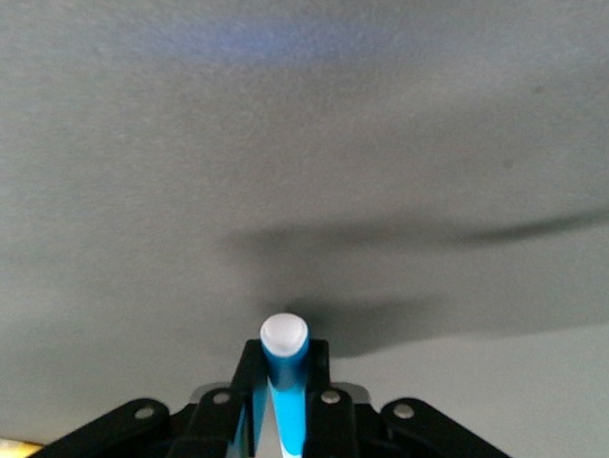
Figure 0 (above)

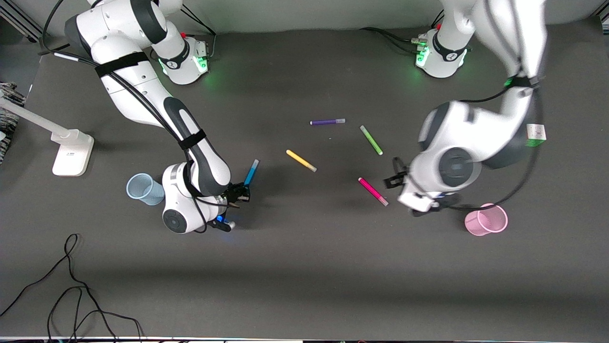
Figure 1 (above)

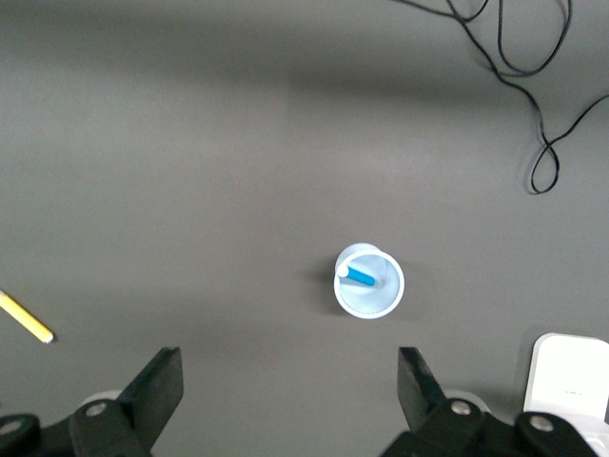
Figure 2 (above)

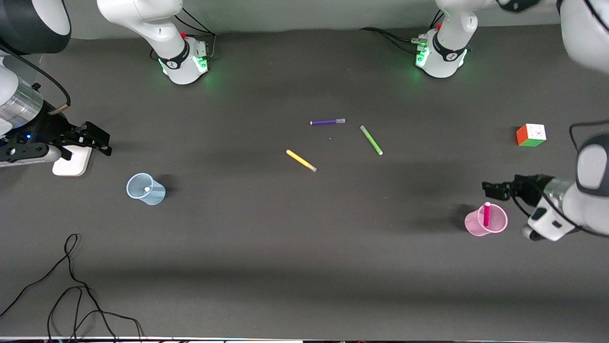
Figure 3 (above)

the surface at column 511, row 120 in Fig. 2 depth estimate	54.8 centimetres
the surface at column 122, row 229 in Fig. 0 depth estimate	12.8 centimetres
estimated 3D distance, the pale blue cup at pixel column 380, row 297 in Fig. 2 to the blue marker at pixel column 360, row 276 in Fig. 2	4.2 centimetres
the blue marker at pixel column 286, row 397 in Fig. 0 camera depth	15.3 centimetres
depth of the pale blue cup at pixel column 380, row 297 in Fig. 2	52.0 centimetres
